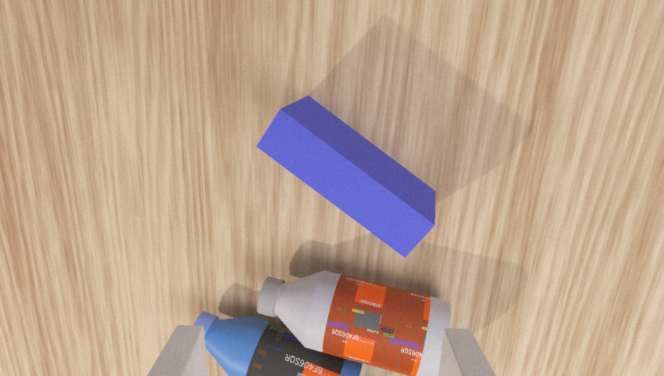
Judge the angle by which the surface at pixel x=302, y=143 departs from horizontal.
~0°
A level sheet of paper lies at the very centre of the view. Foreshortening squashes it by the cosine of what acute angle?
~23°
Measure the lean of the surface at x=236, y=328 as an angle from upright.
~16°
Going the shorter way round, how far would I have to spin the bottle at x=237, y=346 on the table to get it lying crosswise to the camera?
~16°
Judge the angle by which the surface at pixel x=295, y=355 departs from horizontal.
~62°
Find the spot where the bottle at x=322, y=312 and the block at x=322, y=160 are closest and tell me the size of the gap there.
~1.9 inches
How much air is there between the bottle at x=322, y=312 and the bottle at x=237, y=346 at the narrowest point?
~0.4 inches
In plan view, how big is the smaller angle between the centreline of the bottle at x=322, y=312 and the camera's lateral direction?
~8°
